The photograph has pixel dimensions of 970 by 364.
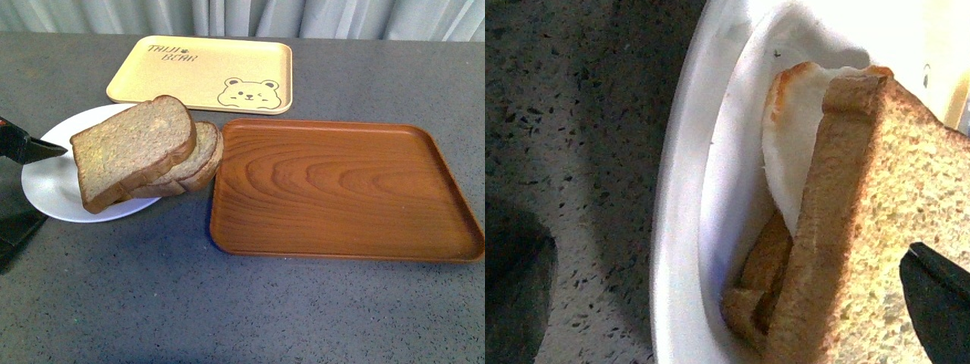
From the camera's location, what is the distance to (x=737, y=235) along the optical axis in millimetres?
157

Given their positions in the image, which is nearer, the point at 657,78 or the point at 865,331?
the point at 657,78

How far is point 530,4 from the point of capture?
8.2cm

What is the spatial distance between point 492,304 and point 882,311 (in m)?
0.111

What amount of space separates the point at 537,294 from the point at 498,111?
0.039 metres

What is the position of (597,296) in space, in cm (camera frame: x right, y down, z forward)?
(-3.4, 3.0, 11.3)

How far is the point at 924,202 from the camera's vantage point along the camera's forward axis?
0.493ft

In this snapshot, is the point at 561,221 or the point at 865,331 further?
the point at 865,331

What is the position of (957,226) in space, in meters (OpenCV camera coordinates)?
(0.083, 0.016, 0.168)

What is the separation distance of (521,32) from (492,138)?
0.071 feet

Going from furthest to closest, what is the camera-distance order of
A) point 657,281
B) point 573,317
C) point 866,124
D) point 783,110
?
1. point 783,110
2. point 866,124
3. point 573,317
4. point 657,281

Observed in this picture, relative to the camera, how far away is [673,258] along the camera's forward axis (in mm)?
88

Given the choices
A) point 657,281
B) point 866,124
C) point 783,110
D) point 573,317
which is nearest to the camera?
point 657,281

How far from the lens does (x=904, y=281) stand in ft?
0.355

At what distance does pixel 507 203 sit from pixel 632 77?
4.3 cm

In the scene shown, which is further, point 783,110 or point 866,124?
point 783,110

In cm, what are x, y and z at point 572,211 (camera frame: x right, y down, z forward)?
(-3.6, 0.7, 10.1)

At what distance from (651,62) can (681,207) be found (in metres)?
0.044

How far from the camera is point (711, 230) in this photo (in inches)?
5.65

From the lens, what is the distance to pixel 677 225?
88 millimetres

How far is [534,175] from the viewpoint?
0.295 ft

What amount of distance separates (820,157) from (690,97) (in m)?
0.063

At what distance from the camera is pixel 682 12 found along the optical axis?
0.388 ft
